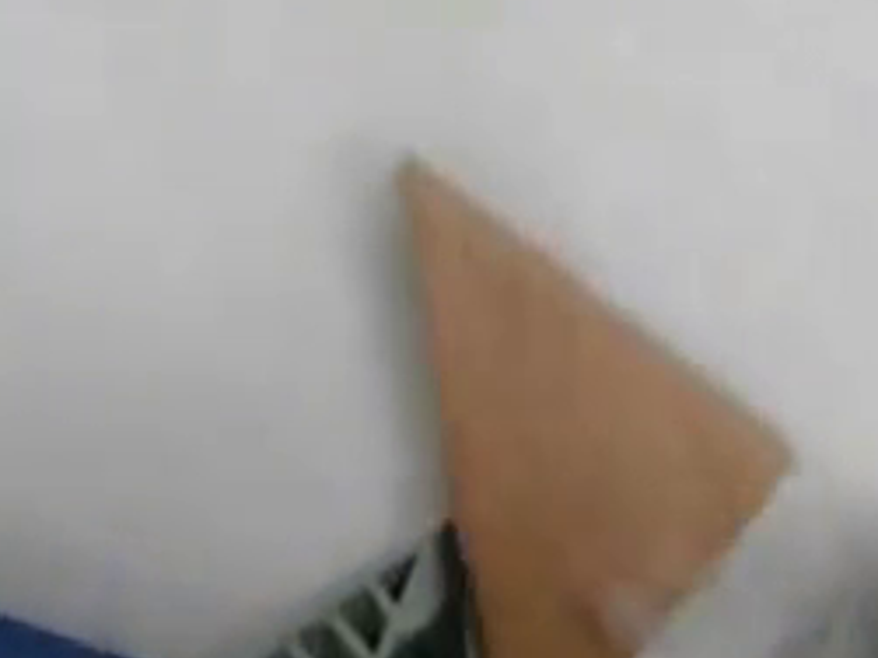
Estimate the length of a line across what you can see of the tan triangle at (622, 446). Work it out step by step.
True span ~ 2.5 cm
Edges: (445, 483), (764, 417)
Apparent span = sqrt((764 - 445)**2 + (483 - 417)**2) = 326 px
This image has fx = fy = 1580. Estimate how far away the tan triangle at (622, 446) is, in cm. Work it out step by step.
Depth = focal length * true span / apparent span = 1580 * 2.5 / 326 = 12.1 cm
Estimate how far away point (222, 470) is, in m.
0.13
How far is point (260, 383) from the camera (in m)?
0.13
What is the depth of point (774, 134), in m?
0.12
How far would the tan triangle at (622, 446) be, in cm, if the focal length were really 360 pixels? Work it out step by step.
Depth = focal length * true span / apparent span = 360 * 2.5 / 326 = 2.8 cm
